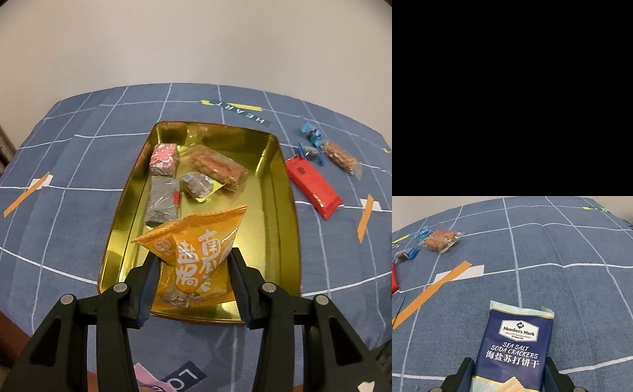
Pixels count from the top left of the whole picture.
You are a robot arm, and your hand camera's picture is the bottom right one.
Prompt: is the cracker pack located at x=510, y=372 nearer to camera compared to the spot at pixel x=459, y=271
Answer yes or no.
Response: yes

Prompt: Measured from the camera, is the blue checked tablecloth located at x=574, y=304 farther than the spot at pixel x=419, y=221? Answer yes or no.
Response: no

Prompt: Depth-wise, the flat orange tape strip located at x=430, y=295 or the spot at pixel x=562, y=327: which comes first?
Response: The spot at pixel x=562, y=327 is closer to the camera.

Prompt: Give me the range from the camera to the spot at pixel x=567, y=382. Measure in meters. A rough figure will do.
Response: It's roughly 0.08 m from the lens.

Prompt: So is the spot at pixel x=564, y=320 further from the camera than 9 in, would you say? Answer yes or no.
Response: no

